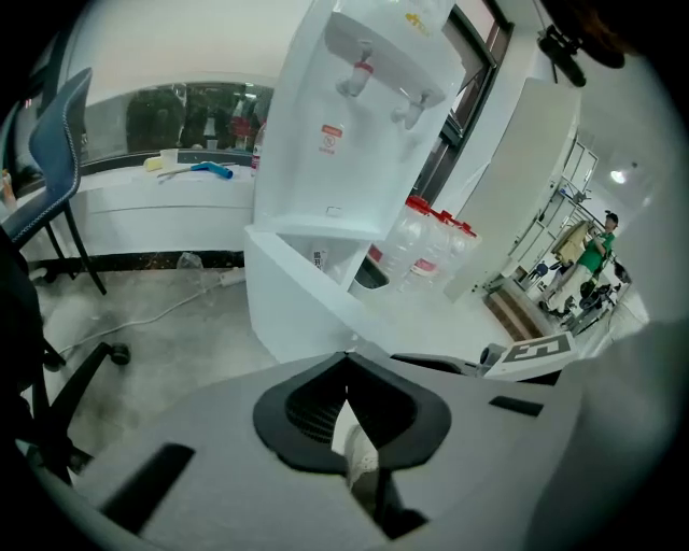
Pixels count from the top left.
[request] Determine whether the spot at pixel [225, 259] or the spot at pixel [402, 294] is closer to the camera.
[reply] Comparing the spot at pixel [225, 259] and the spot at pixel [402, 294], the smaller distance from the camera belongs to the spot at pixel [225, 259].
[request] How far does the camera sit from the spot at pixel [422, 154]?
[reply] From where the picture was taken, the spot at pixel [422, 154] is about 0.266 m away.
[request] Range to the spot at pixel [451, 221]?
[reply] The spot at pixel [451, 221] appears at a camera distance of 0.792 m.
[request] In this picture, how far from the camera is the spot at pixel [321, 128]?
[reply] The spot at pixel [321, 128] lies at roughly 0.200 m from the camera.
